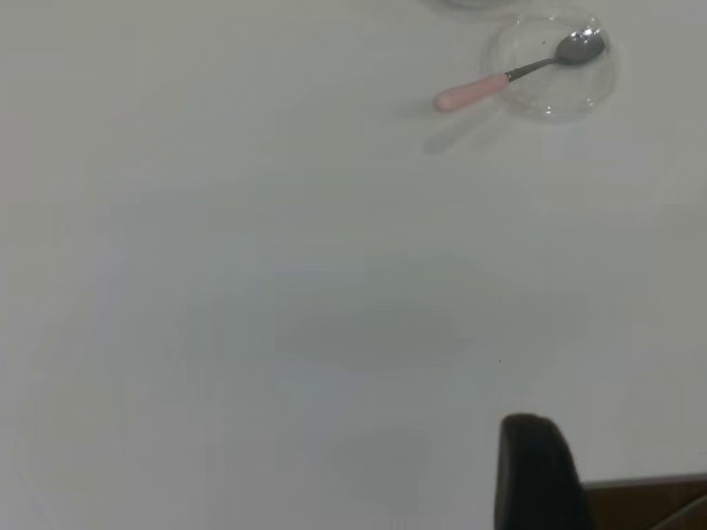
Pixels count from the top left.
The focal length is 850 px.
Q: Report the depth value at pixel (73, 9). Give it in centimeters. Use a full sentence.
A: Seen from the camera, pixel (73, 9) lies at a depth of 62.1 cm.
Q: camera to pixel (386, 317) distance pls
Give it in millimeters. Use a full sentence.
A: Looking through the camera, pixel (386, 317) is about 507 mm away.
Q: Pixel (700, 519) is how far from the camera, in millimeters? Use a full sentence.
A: From where the picture was taken, pixel (700, 519) is about 1292 mm away.
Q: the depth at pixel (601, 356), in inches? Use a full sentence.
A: Pixel (601, 356) has a depth from the camera of 19.2 in.
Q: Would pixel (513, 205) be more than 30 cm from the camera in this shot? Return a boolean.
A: True
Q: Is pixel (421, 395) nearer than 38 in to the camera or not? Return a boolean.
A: True
